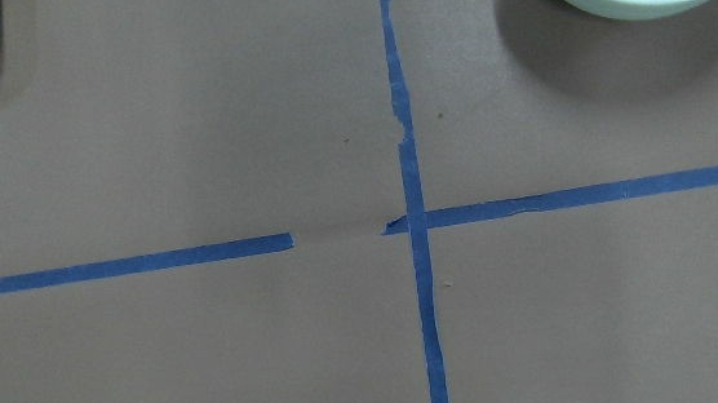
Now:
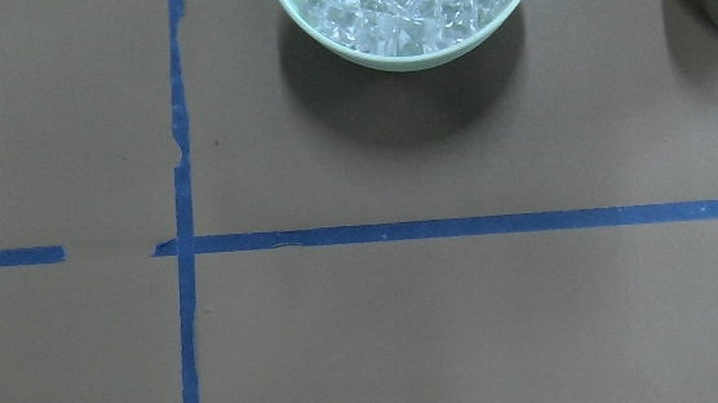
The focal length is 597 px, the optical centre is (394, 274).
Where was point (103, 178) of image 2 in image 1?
[327, 162]
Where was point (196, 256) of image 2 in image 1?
[429, 231]
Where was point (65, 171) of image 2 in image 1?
[286, 158]
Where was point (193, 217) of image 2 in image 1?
[422, 192]
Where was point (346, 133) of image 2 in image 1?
[576, 93]
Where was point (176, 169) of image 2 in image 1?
[400, 146]
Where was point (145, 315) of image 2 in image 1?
[381, 295]
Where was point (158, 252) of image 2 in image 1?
[389, 230]
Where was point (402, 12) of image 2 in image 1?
out of view
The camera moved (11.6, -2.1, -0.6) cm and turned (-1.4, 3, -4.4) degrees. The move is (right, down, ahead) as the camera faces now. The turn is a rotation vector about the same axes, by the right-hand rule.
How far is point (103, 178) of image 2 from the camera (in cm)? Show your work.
Same point in image 1: (327, 162)
Lens distortion: small
Corrected for the turn = (327, 162) rotated by (1.4, -3, 4.4) degrees = (304, 140)
Disparity in x = 304 − 103 = 201 px
Pixels from centre = 304 − 394 = -90 px
Depth = (focal length × move right − pixels from centre × move ahead) / disparity = (597 × 11.6 − (-90) × (-0.6)) / 201 = (6925.2 − 54) / 201 = 6871.2 / 201 = 34.2 cm
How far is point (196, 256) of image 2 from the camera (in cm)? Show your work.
Same point in image 1: (429, 231)
Lens distortion: small
Corrected for the turn = (429, 231) rotated by (1.4, -3, 4.4) degrees = (402, 218)
Disparity in x = 402 − 196 = 206 px
Pixels from centre = 402 − 394 = 8 px
Depth = (focal length × move right − pixels from centre × move ahead) / disparity = (597 × 11.6 − 8 × (-0.6)) / 206 = (6925.2 − (-4.8)) / 206 = 6930 / 206 = 33.6 cm
